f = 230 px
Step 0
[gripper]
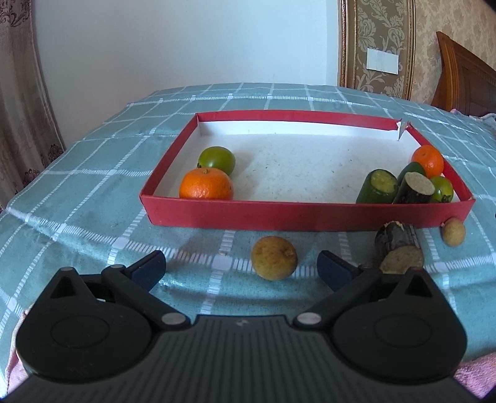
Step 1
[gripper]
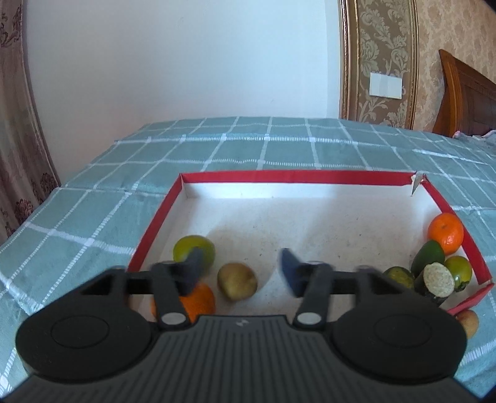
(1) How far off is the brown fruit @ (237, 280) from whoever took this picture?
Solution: About 15.7 cm.
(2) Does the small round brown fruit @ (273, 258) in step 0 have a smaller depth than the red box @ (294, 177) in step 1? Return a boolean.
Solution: True
